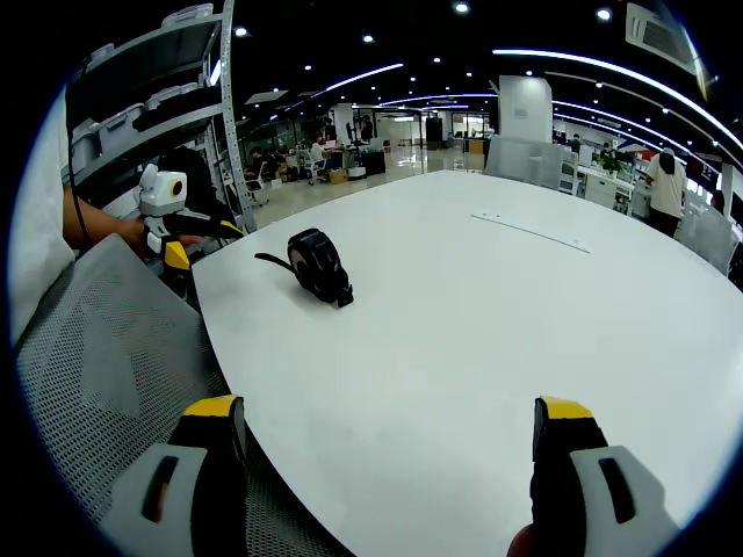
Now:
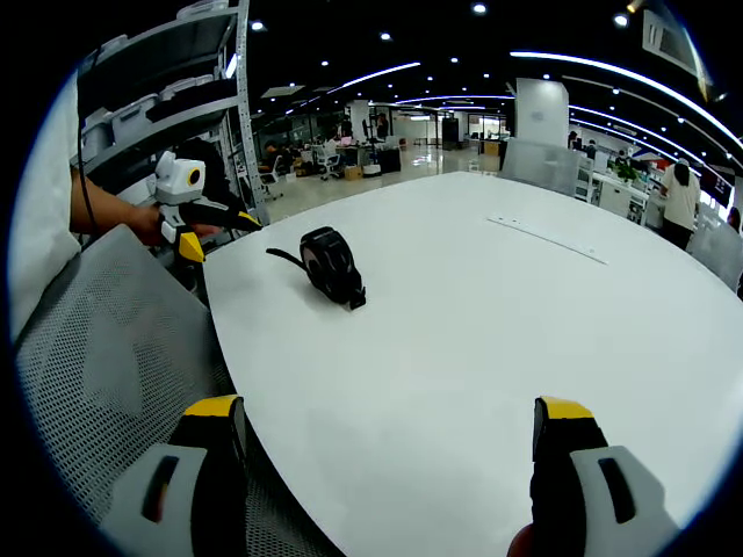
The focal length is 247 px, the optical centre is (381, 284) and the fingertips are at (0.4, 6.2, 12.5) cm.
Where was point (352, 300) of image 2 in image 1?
[339, 298]
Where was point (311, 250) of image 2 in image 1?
[299, 251]
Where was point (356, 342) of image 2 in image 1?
[347, 340]
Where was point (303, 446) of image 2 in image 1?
[302, 446]
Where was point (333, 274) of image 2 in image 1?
[320, 273]
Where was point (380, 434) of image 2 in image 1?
[377, 434]
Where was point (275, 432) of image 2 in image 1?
[274, 433]
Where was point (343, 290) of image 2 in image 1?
[330, 289]
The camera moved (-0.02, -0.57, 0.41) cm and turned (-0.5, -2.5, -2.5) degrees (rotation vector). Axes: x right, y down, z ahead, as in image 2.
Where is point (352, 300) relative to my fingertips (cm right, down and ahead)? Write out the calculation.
In image 1: (339, 298)
Lens distortion: small
Without the rotation = (339, 298) rotated by (0.5, 2.5, 2.5) degrees = (350, 294)
Disparity in y = 294 - 300 = -6 px, too small to triangulate
Depth by eye ≈ 30.2 cm
Right of the camera = (x - centre x) × depth / focal length = (352 - 381) × 30.2 / 247 = -3.5 cm
Down from the camera = (y - centre y) × depth / focal length = (300 - 284) × 30.2 / 247 = 2.0 cm
Offset = (right, down, depth) - fingertips = (-3.5, 2.0, 30.2) - (0.4, 6.2, 12.5) = (-3.9, -4.2, 17.7) cm
If I closed now, would that point be between the fingertips? no
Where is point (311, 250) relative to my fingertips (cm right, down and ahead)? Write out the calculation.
In image 1: (299, 251)
Lens distortion: small
Without the rotation = (299, 251) rotated by (0.5, 2.5, 2.5) degrees = (312, 246)
Disparity in y = 246 - 250 = -4 px, too small to triangulate
Depth by eye ≈ 29.4 cm
Right of the camera ≈ -8.6 cm
Down from the camera ≈ -4.3 cm
Offset = (right, down, depth) - fingertips = (-8.6, -4.3, 29.4) - (0.4, 6.2, 12.5) = (-9.0, -10.5, 16.9) cm
If I closed now, would that point be between the fingertips? no
